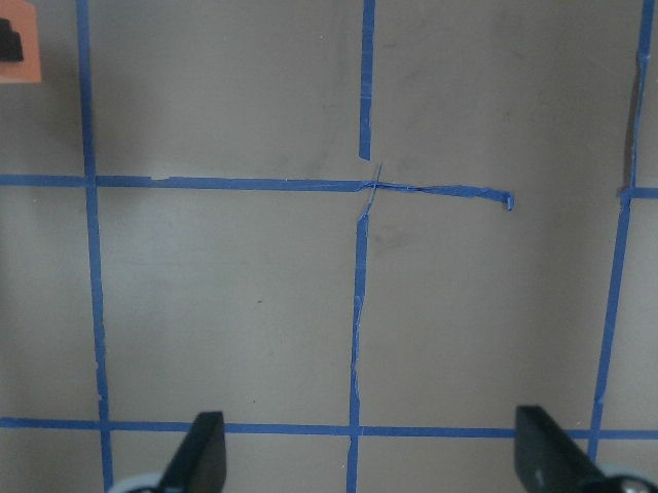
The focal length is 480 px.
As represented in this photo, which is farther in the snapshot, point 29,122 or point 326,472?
point 326,472

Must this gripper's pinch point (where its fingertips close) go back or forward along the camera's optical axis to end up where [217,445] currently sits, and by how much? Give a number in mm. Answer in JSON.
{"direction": "back", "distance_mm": 24}

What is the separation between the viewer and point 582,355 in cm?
45.2

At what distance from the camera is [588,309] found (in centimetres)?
44.5

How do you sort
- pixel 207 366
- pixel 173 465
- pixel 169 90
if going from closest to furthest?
pixel 173 465 → pixel 169 90 → pixel 207 366

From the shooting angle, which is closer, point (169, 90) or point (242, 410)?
point (169, 90)

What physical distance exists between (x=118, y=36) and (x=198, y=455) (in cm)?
39.6

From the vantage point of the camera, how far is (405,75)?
0.41 metres

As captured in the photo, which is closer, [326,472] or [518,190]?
[518,190]

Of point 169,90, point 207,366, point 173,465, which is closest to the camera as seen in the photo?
point 173,465

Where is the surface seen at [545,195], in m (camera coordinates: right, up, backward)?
(0.193, 0.047, -0.427)

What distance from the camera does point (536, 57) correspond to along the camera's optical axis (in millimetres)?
407

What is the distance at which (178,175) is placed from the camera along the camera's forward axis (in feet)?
1.39

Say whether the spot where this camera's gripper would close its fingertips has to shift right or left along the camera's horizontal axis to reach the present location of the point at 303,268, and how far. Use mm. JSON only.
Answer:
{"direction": "left", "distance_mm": 36}

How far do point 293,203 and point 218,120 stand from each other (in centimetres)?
9.7

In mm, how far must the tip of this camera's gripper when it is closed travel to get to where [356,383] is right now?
303

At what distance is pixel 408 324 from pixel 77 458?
13.72 inches

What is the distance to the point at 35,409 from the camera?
45.7 centimetres

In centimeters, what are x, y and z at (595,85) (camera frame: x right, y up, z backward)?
(22.9, 14.1, -41.1)

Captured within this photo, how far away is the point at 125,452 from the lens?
464 mm

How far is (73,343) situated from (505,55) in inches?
18.40

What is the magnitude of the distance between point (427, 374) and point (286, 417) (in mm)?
141

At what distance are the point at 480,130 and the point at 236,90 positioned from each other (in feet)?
0.70

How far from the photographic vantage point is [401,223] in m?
0.43

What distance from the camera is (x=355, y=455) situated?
467 mm

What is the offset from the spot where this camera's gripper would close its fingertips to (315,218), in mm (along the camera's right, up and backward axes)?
(-26, 85, -269)

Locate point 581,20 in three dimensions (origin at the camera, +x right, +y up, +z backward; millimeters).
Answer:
(213, 194, -402)
